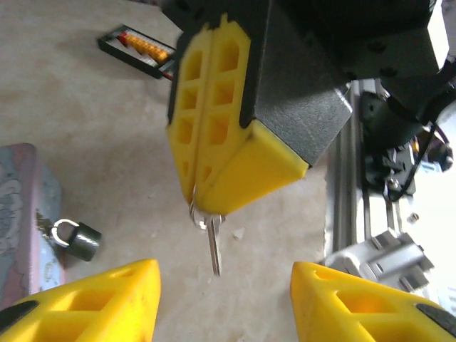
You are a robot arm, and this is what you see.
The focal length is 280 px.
Prompt: I need the length of the padlock @ [83, 244]. Give it in mm. Just the number.
Response: 48

